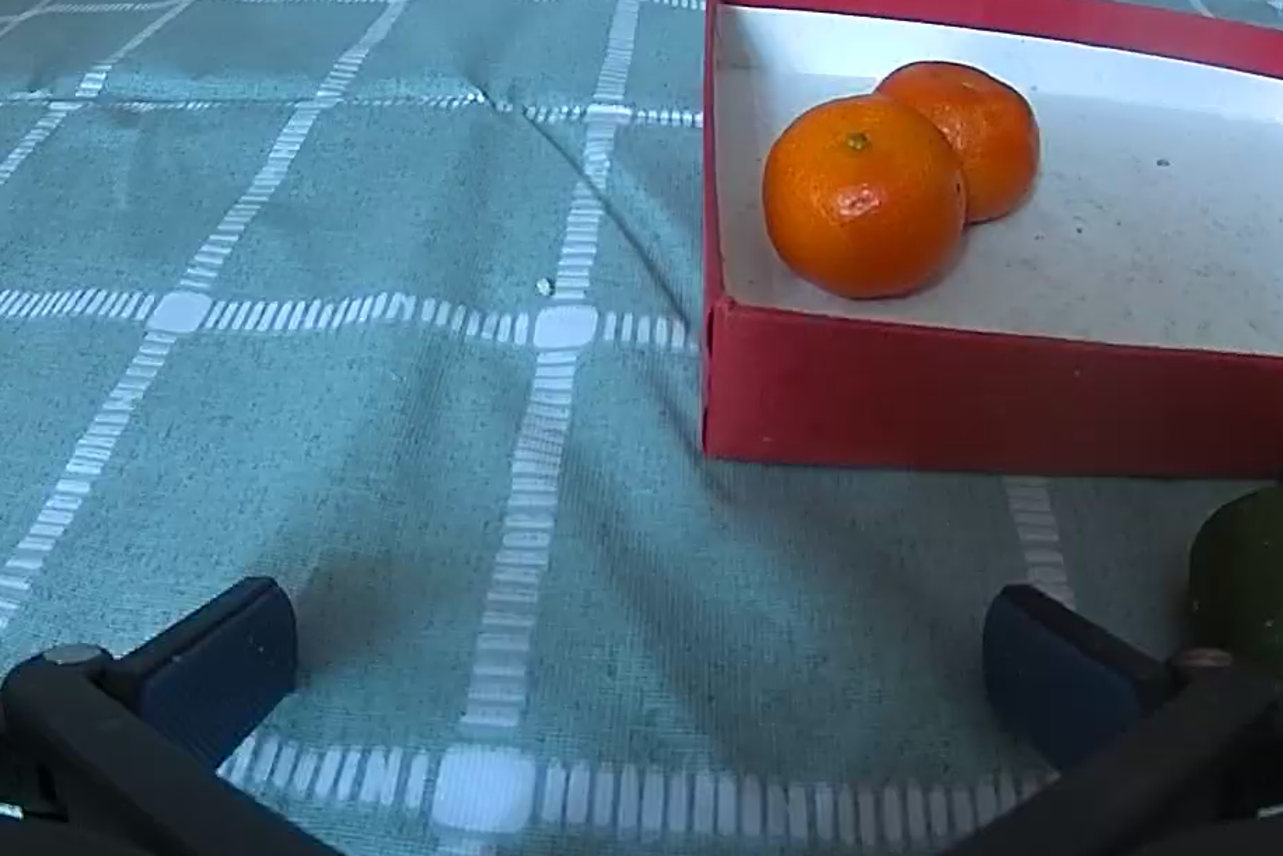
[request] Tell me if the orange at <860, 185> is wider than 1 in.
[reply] yes
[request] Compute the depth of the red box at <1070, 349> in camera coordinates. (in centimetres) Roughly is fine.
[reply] 16
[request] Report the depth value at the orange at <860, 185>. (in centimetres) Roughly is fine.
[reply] 20
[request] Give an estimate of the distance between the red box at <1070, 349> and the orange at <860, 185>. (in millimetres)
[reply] 59
